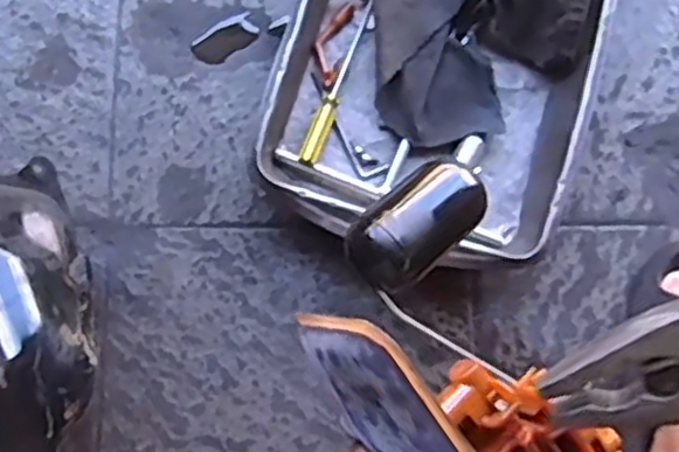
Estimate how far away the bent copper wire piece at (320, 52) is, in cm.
69.0
